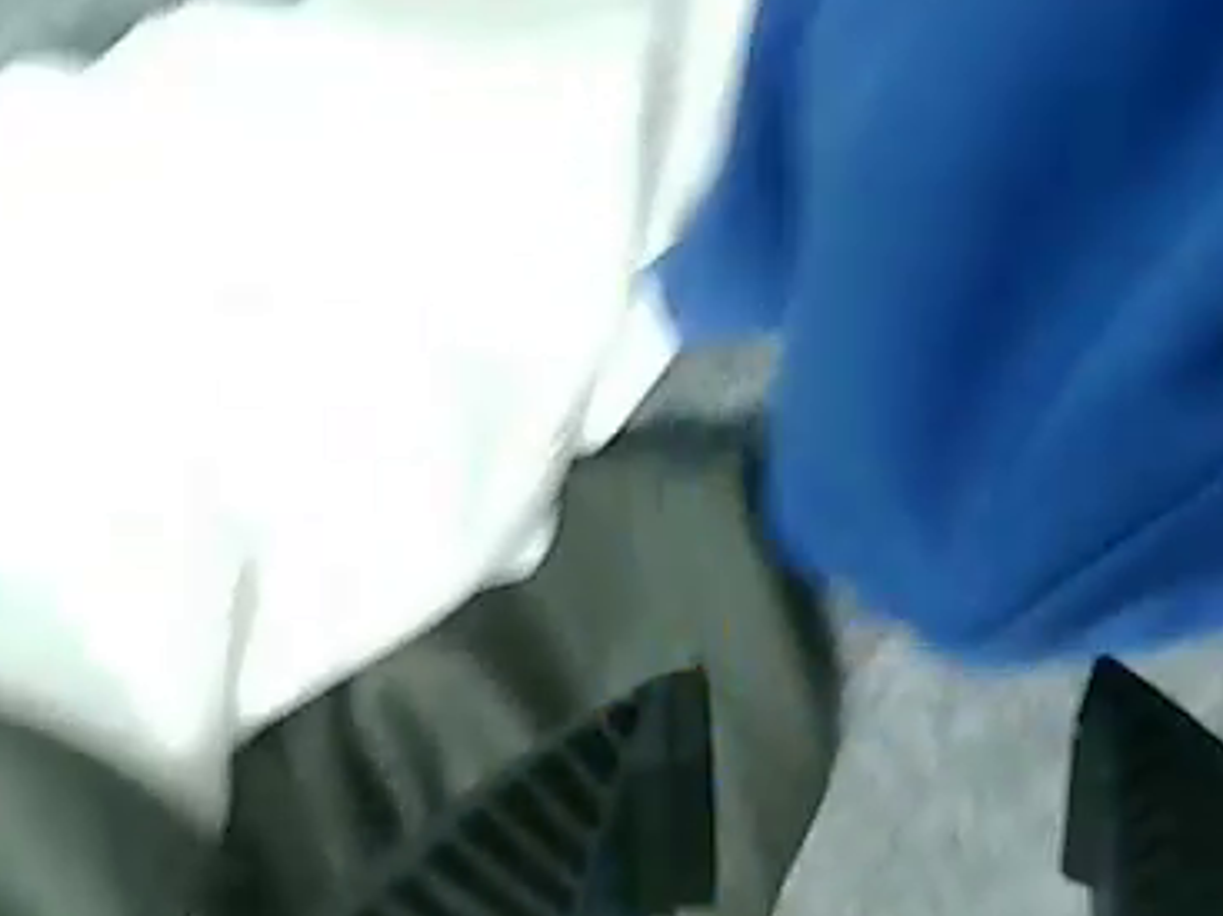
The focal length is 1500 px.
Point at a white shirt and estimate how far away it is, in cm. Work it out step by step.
Position in the image: (238, 358)
Endpoints: (178, 8), (438, 614)
Size in the image = sqrt((438 - 178)^2 + (614 - 8)^2) = 659 px
Actual size ≈ 8.2 cm
Distance = focal length * actual size / size in the image = 1500 * 8.2 / 659 = 18.7 cm
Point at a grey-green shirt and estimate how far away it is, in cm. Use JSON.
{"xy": [641, 594], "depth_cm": 19.6}
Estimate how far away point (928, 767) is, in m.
0.204
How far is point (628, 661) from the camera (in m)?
0.198
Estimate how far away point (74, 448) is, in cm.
18.5
